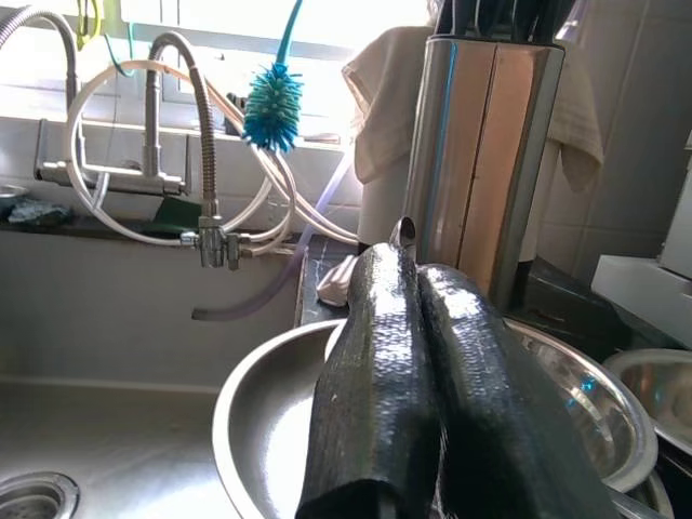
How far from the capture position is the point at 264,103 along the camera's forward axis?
1.436ft

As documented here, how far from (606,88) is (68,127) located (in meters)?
0.701

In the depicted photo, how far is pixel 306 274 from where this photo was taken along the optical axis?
0.476 m

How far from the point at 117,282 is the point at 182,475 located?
25.9 centimetres

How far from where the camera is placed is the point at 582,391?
0.231m

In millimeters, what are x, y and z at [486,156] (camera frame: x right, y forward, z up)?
(113, 347, 76)

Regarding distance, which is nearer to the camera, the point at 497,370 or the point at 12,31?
the point at 497,370

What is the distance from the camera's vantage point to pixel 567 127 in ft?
1.487

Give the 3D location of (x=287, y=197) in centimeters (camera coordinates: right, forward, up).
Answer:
(-7.1, 52.9, 6.6)

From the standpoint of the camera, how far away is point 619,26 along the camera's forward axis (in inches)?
22.59

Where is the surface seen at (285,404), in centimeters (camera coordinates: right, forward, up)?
(-3.1, 23.0, -8.2)

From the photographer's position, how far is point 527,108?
0.338 m

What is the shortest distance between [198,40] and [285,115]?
20.2cm

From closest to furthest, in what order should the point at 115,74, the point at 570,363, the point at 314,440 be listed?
the point at 314,440 < the point at 570,363 < the point at 115,74

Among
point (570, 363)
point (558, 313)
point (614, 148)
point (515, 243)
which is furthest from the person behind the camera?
point (614, 148)

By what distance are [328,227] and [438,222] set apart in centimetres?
20.8

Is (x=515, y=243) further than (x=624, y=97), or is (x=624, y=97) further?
(x=624, y=97)

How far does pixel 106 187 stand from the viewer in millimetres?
517

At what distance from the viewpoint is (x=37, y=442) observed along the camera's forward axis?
517mm

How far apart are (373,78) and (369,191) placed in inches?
4.71

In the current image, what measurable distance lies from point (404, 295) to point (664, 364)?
28.0 cm

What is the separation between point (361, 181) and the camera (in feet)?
1.545

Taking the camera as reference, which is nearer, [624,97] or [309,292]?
[309,292]
